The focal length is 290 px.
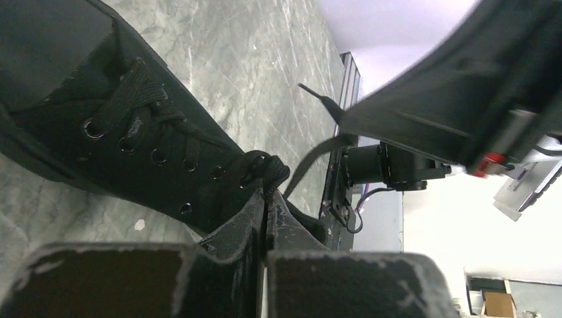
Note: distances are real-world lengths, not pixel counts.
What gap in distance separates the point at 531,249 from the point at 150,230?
2.458m

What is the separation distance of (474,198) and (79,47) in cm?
197.9

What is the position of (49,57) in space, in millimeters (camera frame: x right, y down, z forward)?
(-89, -40, 109)

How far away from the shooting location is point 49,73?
10.9cm

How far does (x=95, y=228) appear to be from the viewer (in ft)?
0.511

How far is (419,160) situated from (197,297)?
1.353 ft

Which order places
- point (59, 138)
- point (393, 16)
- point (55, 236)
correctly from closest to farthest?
point (59, 138) → point (55, 236) → point (393, 16)

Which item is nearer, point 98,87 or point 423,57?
point 98,87

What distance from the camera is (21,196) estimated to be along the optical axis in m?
0.131

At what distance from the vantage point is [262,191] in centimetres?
13.9

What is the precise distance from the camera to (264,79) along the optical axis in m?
0.323

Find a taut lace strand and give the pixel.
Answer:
(311, 159)

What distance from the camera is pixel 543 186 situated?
0.616m

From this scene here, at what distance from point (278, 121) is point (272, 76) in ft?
0.177

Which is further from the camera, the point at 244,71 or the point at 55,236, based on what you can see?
the point at 244,71

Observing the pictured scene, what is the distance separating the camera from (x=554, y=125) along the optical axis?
13.9cm

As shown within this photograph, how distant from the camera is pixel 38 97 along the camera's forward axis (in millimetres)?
106

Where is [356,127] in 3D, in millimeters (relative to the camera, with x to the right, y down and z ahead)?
(52, -23, 195)
